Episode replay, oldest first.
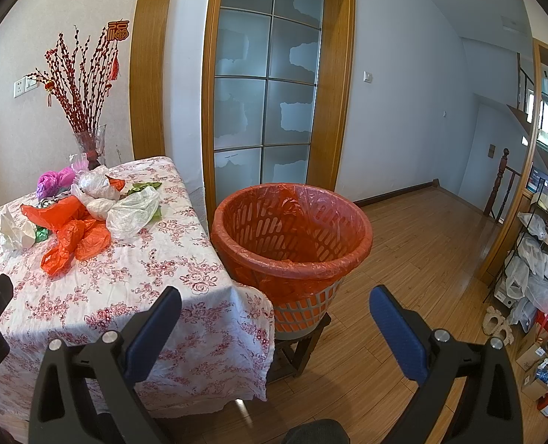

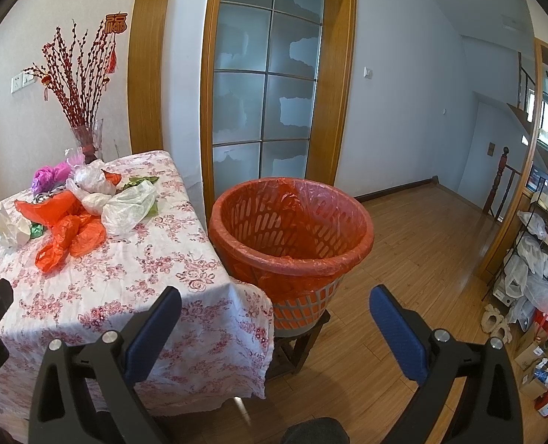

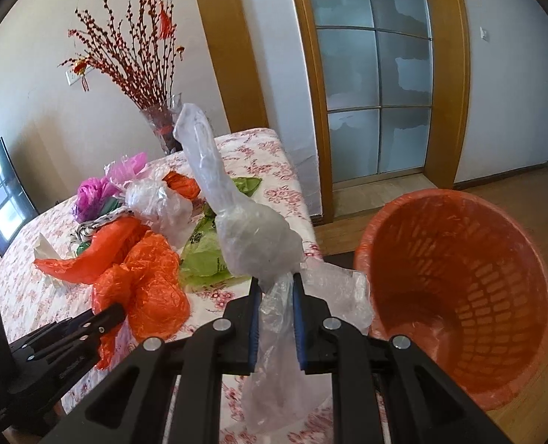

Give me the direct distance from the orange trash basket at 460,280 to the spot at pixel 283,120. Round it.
Around 3 feet.
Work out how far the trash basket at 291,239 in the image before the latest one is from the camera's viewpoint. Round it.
Estimated at 2 feet.
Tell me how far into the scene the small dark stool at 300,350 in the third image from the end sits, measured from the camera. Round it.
The small dark stool at 300,350 in the third image from the end sits about 2 feet away.
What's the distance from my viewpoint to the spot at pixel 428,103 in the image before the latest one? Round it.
Depth: 7 feet.
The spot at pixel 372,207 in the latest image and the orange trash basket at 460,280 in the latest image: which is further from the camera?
Looks like the spot at pixel 372,207 in the latest image.
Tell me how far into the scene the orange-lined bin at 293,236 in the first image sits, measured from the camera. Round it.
About 2 feet from the camera.
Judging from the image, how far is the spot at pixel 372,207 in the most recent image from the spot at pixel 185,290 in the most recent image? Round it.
Roughly 4 feet.
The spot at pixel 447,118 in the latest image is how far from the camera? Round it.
I'd estimate 3 feet.
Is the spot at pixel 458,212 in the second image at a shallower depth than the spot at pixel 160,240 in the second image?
No.
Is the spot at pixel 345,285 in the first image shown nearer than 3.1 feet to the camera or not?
No.
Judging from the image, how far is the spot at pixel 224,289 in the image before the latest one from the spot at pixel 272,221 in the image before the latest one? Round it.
1 foot or so.
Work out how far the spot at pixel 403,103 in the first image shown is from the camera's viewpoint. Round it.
Estimated at 6 feet.
